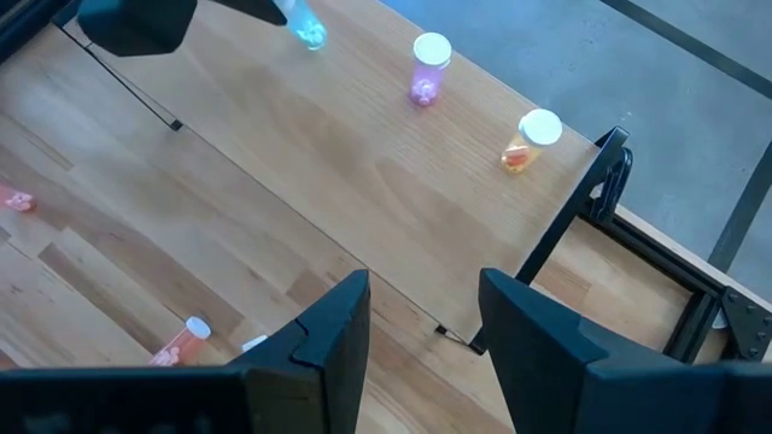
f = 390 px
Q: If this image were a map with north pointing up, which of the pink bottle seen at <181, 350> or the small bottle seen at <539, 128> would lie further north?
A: The small bottle.
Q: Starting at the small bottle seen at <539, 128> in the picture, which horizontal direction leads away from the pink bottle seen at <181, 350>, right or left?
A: Right.
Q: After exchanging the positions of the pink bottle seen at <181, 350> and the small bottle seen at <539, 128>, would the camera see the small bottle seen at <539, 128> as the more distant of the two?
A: Yes.
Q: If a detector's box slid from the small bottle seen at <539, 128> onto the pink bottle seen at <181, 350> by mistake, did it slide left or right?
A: Left.
